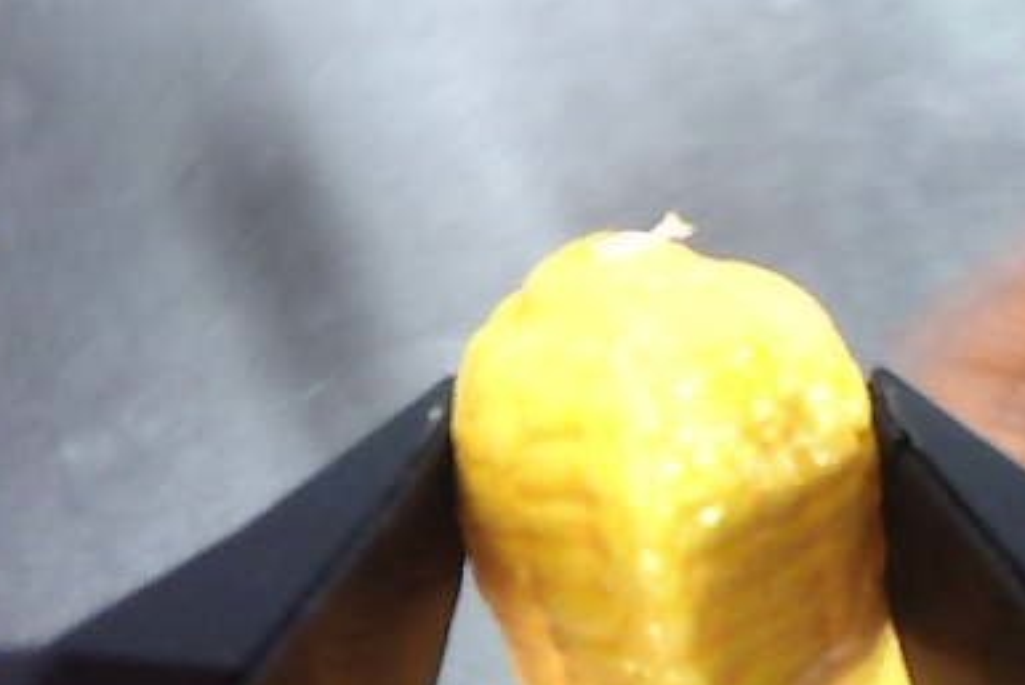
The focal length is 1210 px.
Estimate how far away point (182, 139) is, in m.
0.410
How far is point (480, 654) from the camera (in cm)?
37.8
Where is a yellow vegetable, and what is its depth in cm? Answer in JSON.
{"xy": [664, 438], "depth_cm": 10.1}
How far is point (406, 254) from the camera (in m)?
0.424
